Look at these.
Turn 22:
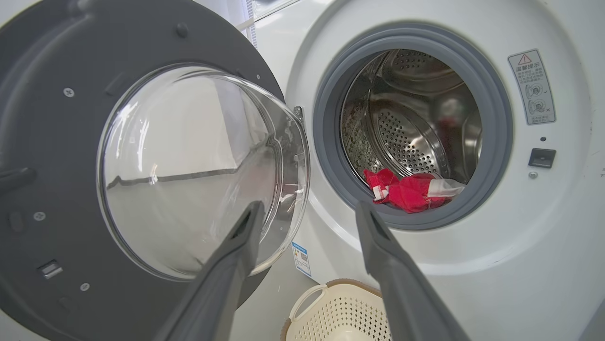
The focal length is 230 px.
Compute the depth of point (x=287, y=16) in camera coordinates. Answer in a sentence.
The camera depth at point (x=287, y=16) is 424 millimeters.
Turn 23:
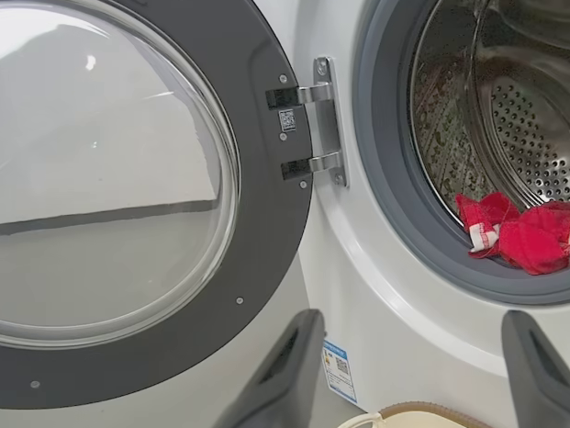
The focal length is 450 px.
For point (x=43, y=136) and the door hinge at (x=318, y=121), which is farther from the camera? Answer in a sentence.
Looking at point (x=43, y=136) and the door hinge at (x=318, y=121), the one further back is the door hinge at (x=318, y=121).
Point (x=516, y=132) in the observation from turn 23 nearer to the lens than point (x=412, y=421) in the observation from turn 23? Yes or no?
No
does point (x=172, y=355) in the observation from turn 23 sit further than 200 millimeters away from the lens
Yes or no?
Yes
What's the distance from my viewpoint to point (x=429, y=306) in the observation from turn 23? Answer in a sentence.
The distance from the camera to point (x=429, y=306) in the observation from turn 23 is 500 millimeters.
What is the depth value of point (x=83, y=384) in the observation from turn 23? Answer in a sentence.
Point (x=83, y=384) in the observation from turn 23 lies at roughly 486 millimeters from the camera.
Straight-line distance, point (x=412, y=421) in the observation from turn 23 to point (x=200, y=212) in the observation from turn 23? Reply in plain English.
Straight-line distance, point (x=412, y=421) in the observation from turn 23 to point (x=200, y=212) in the observation from turn 23: 347 millimeters.
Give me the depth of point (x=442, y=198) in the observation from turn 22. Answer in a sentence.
As far as I can tell, point (x=442, y=198) in the observation from turn 22 is 423 millimeters from the camera.
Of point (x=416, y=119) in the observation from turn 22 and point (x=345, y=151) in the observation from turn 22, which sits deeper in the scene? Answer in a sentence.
Between point (x=416, y=119) in the observation from turn 22 and point (x=345, y=151) in the observation from turn 22, the object deeper in the scene is point (x=416, y=119) in the observation from turn 22.
